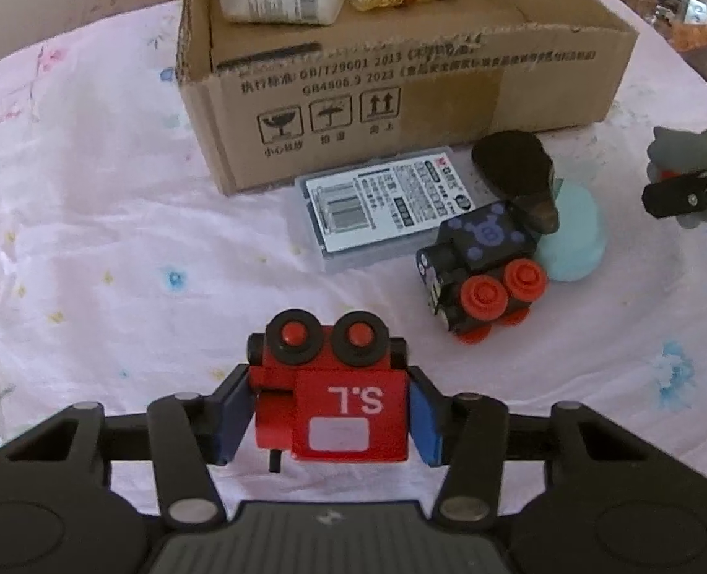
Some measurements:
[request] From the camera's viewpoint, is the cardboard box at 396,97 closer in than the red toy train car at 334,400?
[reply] No
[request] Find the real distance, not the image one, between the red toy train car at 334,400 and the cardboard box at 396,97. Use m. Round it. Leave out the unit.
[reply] 0.14
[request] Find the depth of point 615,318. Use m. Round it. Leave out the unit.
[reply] 0.20
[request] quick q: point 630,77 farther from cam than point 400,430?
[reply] Yes
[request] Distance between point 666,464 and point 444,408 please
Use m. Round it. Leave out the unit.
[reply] 0.06
